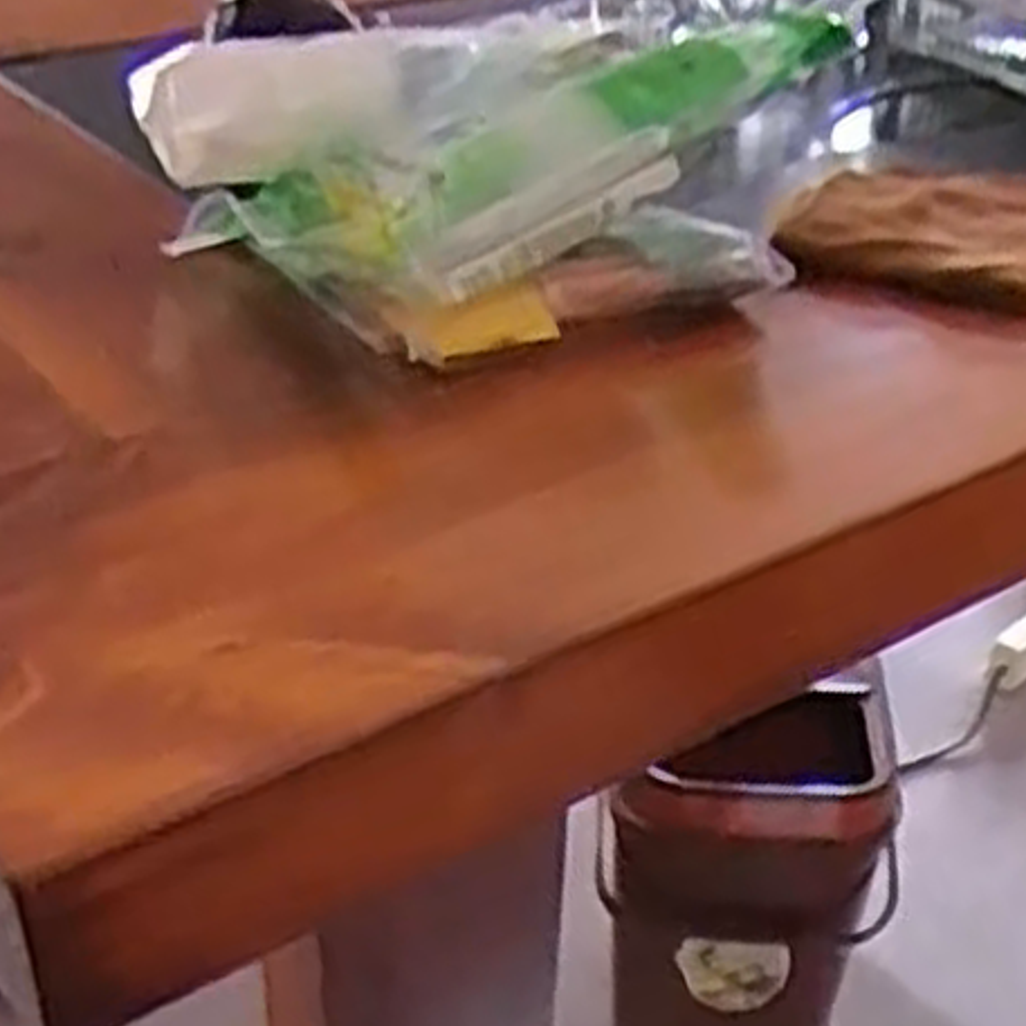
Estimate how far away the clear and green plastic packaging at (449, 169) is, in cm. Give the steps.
Edge pixels: (134, 103), (852, 45)
Real size ~ 29.5 cm
Size in the image = sqrt((852 - 134)**2 + (103 - 45)**2) = 720 px
Focal length ~ 1700 px
Distance = focal length * real size / size in the image = 1700 * 29.5 / 720 = 69.7 cm
